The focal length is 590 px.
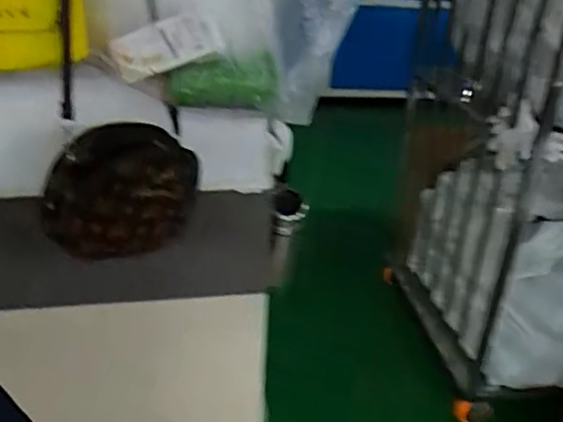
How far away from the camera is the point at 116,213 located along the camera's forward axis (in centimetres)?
72.0

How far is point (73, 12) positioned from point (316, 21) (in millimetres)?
270

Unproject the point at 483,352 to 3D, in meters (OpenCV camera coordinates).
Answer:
(0.597, 0.418, 1.727)

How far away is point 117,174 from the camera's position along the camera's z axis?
69.4cm

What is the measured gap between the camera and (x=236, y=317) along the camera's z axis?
98.3 cm

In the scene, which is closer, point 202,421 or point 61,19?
point 61,19

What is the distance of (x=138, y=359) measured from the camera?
1.024 m

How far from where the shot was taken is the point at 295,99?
74.8 cm

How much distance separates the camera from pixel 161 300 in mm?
977

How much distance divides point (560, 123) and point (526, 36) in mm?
222

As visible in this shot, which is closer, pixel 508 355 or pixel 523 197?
pixel 523 197

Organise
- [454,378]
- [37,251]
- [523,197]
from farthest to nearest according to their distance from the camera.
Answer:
[454,378], [523,197], [37,251]

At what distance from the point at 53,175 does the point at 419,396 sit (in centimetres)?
175.7

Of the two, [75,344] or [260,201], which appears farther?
[75,344]

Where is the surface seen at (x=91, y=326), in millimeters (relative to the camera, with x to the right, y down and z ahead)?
(-330, 201, 1018)

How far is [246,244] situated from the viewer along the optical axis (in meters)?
0.965

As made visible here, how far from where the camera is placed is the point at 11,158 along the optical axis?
0.728 m

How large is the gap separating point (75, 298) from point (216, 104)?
42.1 cm

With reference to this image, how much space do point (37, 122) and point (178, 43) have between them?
19.1 centimetres

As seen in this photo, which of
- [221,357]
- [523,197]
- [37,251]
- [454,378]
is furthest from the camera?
[454,378]

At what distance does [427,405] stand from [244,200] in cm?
147.6

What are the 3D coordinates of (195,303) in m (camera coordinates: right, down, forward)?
(-0.143, 0.154, 0.977)

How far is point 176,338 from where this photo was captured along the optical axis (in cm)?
100.0
